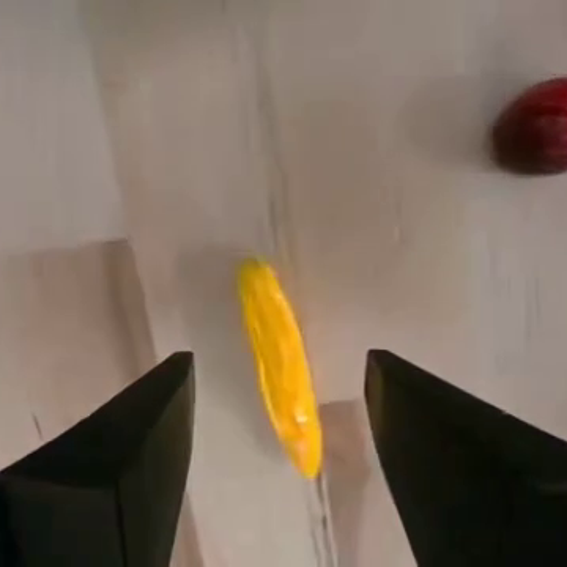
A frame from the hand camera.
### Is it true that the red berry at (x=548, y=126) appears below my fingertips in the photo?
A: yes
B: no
B

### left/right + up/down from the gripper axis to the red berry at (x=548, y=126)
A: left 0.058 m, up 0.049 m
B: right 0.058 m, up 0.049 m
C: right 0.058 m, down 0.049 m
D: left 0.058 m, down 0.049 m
B

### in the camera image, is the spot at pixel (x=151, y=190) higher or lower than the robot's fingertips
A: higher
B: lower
A

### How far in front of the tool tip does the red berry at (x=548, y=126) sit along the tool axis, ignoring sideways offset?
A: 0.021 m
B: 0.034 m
A

